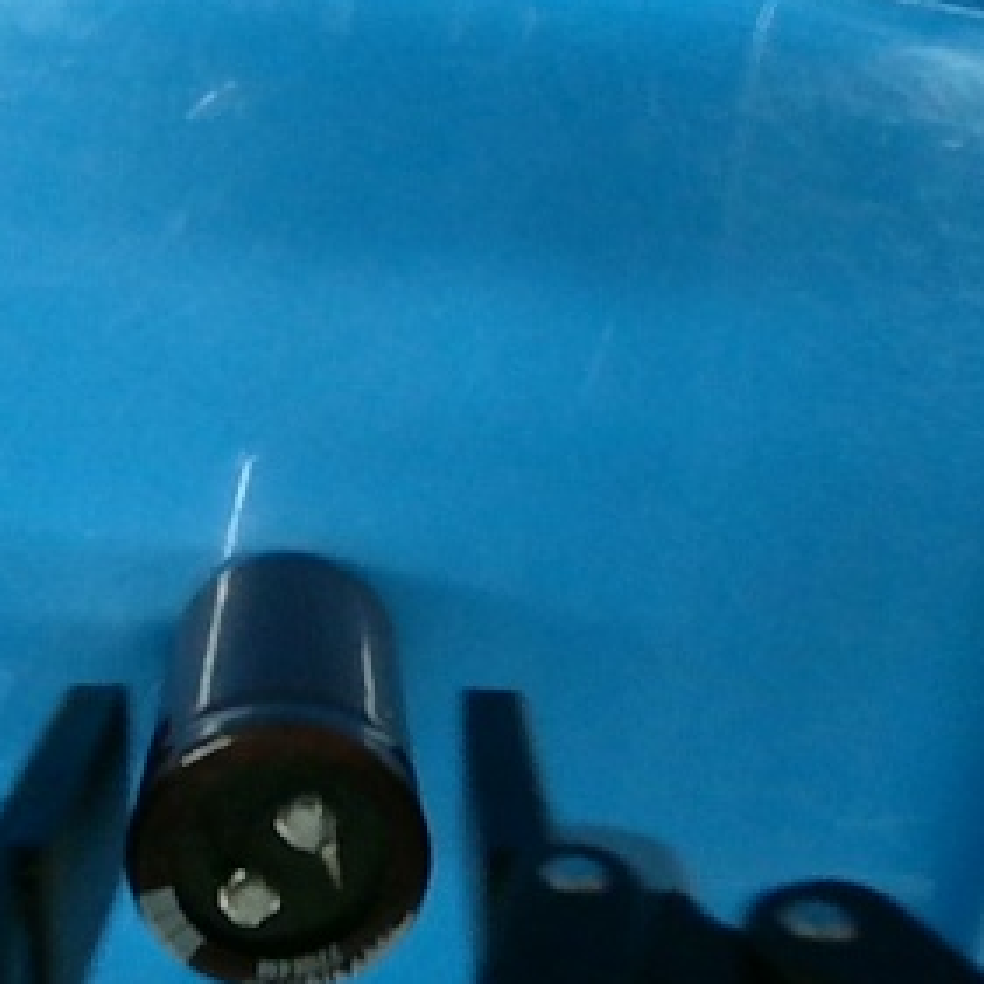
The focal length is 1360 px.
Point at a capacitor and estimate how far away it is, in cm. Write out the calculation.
Position in the image: (274, 863)
Edges: (145, 772), (411, 772)
Size in pixels = 411 − 145 = 266 px
Physical size ≈ 2.6 cm
Distance = focal length × physical size ÷ size in pixels = 1360 × 2.6 ÷ 266 = 13.3 cm
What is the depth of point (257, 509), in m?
0.17
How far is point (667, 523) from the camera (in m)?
0.18
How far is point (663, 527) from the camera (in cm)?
17.7
